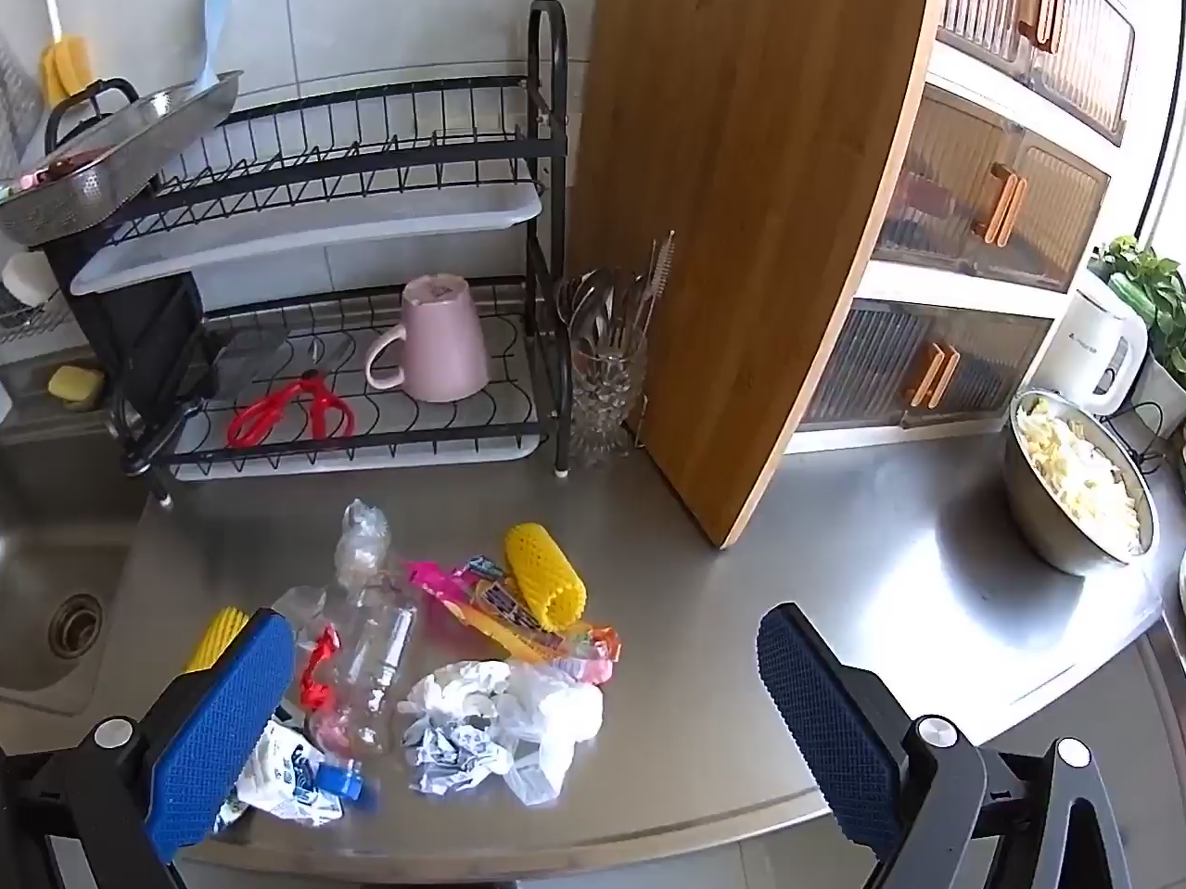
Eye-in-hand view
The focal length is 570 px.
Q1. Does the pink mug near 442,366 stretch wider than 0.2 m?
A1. No.

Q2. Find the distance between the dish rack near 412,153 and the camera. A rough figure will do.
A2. About 30 cm.

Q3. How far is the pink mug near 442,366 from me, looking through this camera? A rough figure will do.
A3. 52 cm.

